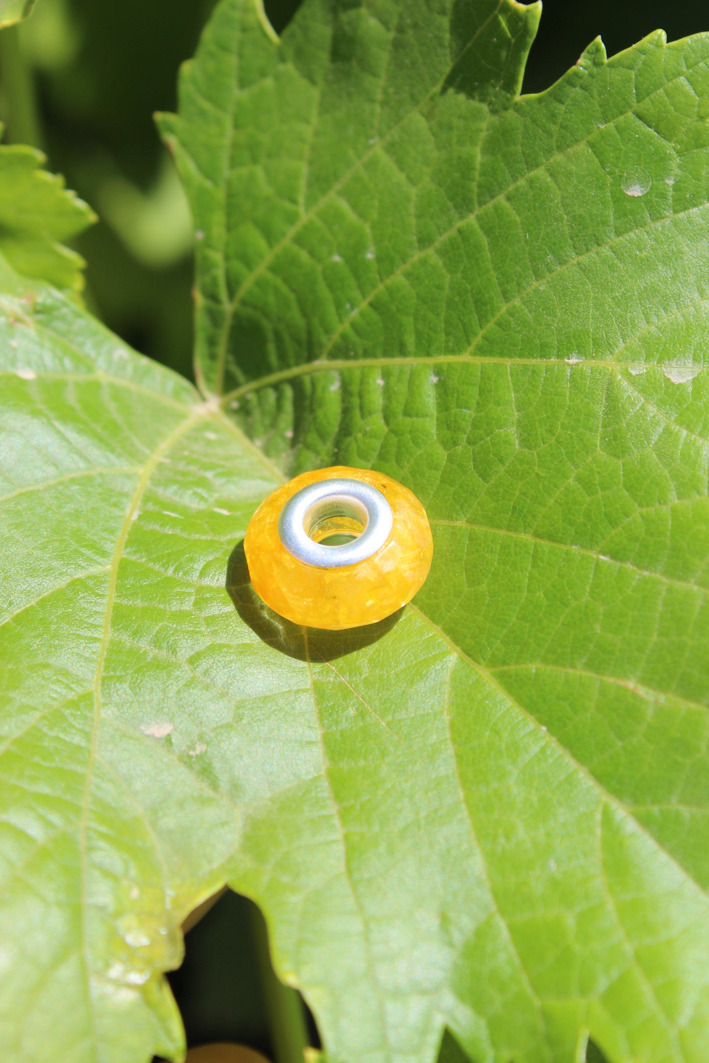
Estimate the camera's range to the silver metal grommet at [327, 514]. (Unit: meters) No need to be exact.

0.09 meters

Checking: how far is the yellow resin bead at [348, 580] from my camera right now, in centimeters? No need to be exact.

8 centimeters

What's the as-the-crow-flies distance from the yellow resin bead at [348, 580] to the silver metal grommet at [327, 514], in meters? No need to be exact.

0.01 meters

